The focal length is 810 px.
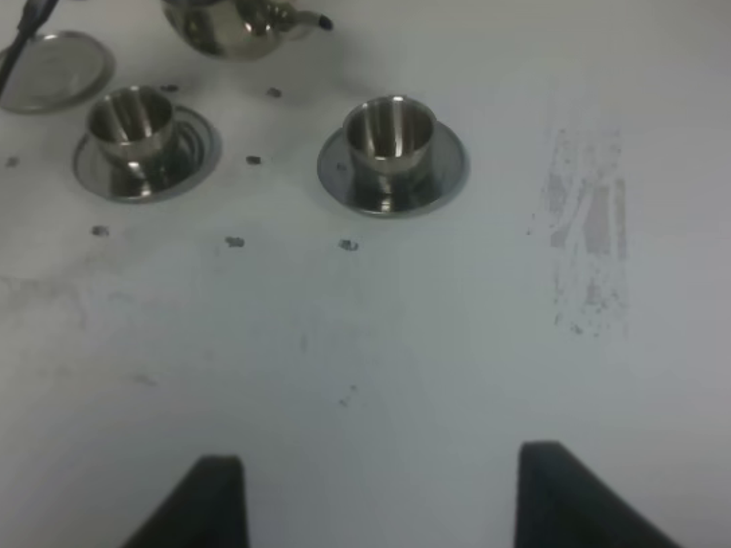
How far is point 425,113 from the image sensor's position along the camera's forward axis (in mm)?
502

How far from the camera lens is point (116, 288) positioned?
47.7 cm

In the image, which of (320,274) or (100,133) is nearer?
(320,274)

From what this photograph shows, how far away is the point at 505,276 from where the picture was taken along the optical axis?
0.466 meters

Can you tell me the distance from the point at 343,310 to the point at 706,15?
1.241 ft

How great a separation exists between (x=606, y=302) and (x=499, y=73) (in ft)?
0.712

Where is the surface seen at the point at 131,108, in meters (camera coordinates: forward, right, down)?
(0.533, -0.155, -0.109)

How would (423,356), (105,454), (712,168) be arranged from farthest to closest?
(712,168)
(423,356)
(105,454)

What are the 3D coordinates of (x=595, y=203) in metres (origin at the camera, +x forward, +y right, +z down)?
(0.500, 0.140, -0.043)

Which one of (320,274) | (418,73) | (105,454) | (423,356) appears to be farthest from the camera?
(418,73)

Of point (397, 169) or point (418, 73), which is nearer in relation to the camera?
point (397, 169)

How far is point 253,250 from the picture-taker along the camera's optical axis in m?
0.491

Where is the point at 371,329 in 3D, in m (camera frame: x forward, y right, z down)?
(0.446, 0.003, 0.031)

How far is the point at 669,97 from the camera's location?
1.839ft

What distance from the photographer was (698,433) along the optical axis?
396 millimetres

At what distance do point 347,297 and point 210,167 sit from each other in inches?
5.87

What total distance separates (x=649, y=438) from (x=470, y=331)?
0.339 ft

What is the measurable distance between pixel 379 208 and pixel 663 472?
8.59 inches

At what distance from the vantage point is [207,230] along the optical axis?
504 millimetres

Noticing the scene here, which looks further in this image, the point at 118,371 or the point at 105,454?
the point at 118,371

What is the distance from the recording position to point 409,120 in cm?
50.8

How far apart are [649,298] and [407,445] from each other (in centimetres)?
16.0

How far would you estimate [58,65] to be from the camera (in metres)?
0.608
